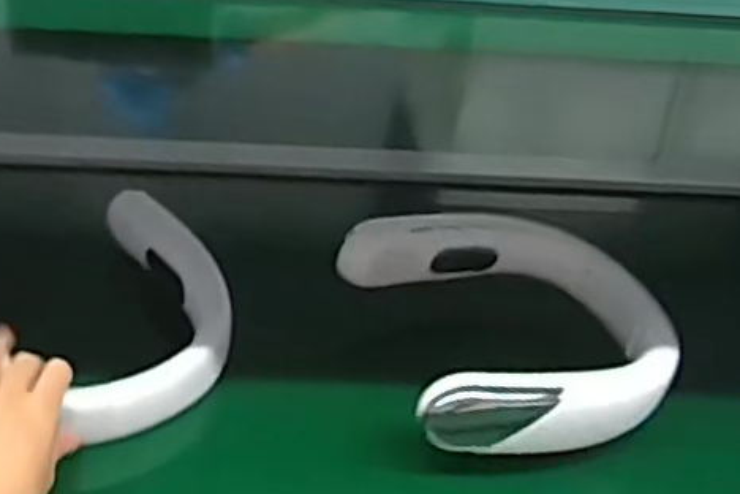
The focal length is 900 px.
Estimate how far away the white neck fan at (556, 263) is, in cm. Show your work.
Edge pixels: (345, 282), (642, 284)
Actual span ≈ 20.6 cm
Apparent span = sqrt((642 - 345)^2 + (284 - 282)^2) = 297 px
Depth = focal length * actual span / apparent span = 900 * 20.6 / 297 = 62.4 cm
